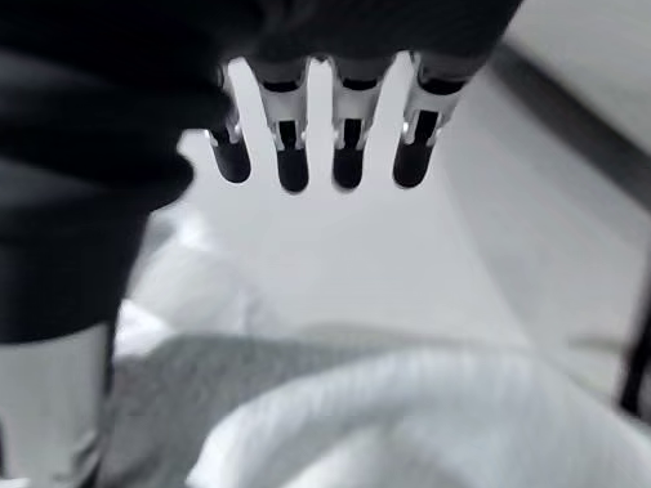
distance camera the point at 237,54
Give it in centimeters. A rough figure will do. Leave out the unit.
9
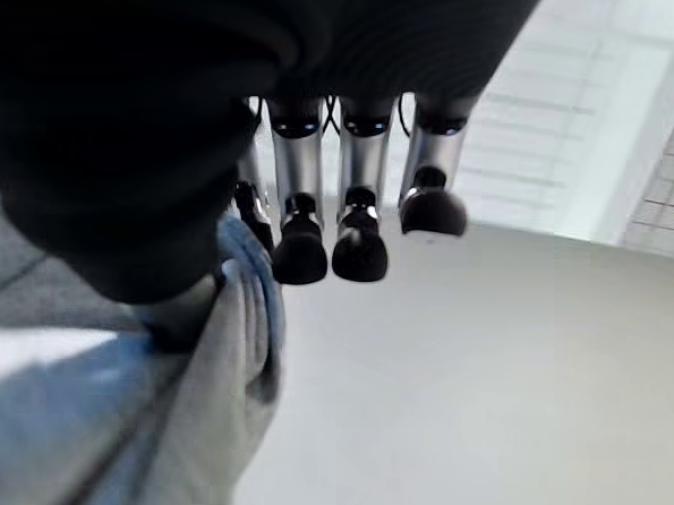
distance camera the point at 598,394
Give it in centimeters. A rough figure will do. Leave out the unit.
70
